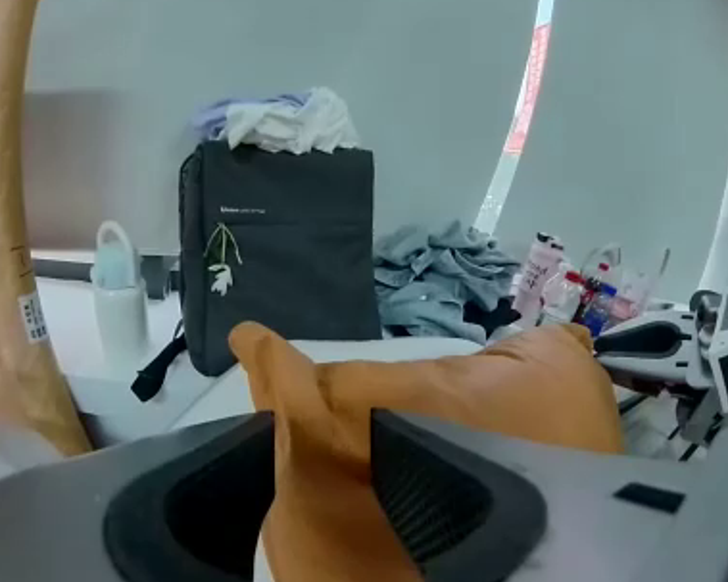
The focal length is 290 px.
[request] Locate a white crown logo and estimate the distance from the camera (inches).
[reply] I can't find the white crown logo in this picture.
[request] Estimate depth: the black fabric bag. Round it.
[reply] 16 inches
